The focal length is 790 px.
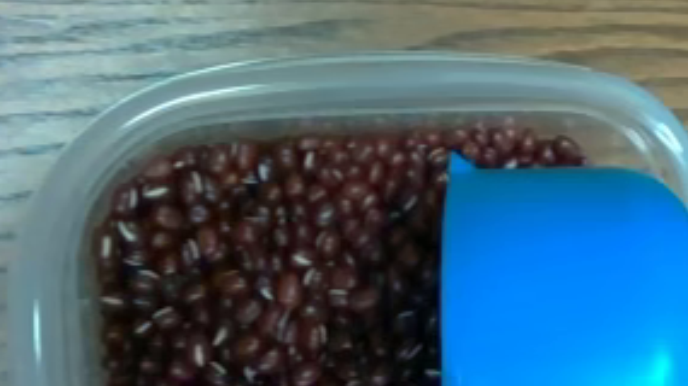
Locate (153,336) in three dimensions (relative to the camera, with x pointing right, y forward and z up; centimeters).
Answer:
(-4.2, 18.4, -3.2)

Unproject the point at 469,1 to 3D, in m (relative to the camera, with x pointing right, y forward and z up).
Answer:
(0.041, 0.250, 0.062)

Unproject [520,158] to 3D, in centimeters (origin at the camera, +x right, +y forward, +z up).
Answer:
(4.7, 20.2, 0.9)

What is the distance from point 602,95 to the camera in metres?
0.181

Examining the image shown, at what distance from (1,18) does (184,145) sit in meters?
0.071

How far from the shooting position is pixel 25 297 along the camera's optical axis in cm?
15.0

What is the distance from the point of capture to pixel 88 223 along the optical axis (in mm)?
167

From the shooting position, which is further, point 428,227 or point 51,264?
point 428,227

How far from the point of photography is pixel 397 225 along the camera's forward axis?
0.194 m

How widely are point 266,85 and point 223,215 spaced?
42mm

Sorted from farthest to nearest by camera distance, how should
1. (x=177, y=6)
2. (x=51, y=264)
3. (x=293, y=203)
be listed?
(x=177, y=6), (x=293, y=203), (x=51, y=264)

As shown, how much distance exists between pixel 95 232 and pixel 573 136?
0.390 feet

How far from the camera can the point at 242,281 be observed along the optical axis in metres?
0.186

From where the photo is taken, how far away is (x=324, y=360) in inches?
7.33

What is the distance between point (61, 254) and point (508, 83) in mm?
96

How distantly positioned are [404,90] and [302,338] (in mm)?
62

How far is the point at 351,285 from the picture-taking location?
0.619ft

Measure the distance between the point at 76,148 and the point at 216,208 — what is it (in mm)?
39

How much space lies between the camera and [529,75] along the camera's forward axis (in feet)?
0.566

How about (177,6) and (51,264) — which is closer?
(51,264)

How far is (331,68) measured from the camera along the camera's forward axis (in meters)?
0.159

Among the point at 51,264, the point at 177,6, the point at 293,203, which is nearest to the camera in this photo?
the point at 51,264
